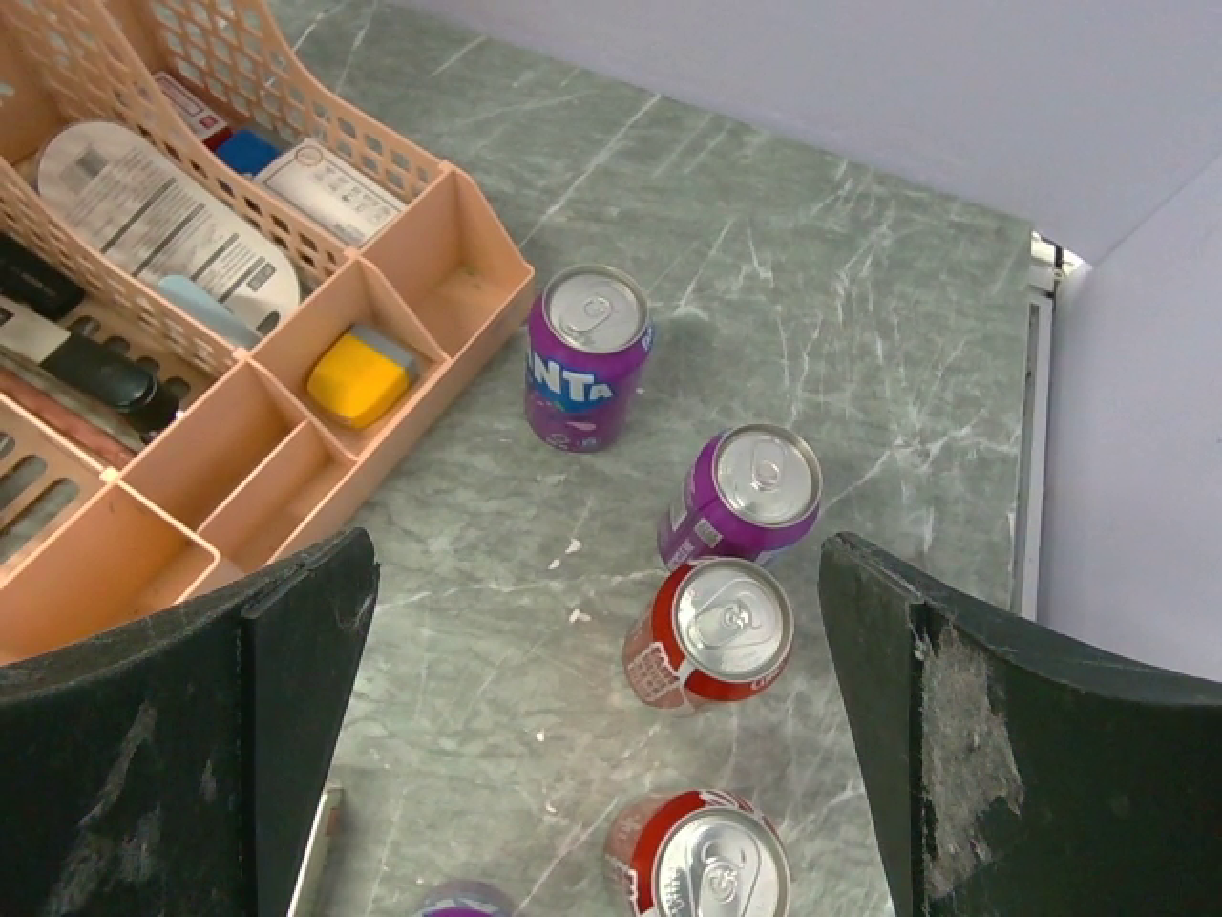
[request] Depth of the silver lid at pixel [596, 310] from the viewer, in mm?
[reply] Somewhere near 379 mm.
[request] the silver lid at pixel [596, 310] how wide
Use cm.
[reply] It's about 5.2 cm across.
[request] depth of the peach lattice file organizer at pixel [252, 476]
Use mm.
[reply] 371 mm, roughly.
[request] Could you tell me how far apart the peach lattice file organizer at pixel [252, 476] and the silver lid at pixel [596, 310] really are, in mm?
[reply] Best guess: 190 mm.
